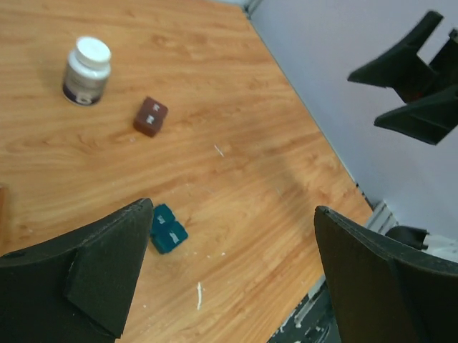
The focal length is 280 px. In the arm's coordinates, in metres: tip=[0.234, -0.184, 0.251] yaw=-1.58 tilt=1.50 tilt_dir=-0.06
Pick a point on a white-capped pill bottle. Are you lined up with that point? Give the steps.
White-capped pill bottle: at (88, 71)
Spot straight below the gripper: (117, 289)
Gap right in the image ≈ -0.114 m
Gap up in the image ≈ 0.228 m
Image right, in the arm's axes = (cos(yaw), sin(yaw)) = (cos(-1.58), sin(-1.58)) = (-0.009, -1.000)
Image up, in the arm's axes = (-sin(yaw), cos(yaw)) = (1.000, -0.009)
Move = gap right * image right + gap up * image up = -0.114 * (-0.009, -1.000) + 0.228 * (1.000, -0.009) = (0.229, 0.112) m
Target = tip + move = (0.234, -0.184) + (0.229, 0.112) = (0.463, -0.072) m
Length of the move = sqrt(0.229^2 + 0.112^2) = 0.255 m
Lined up (within 0.02 m)? 0.255 >= 0.02, so no
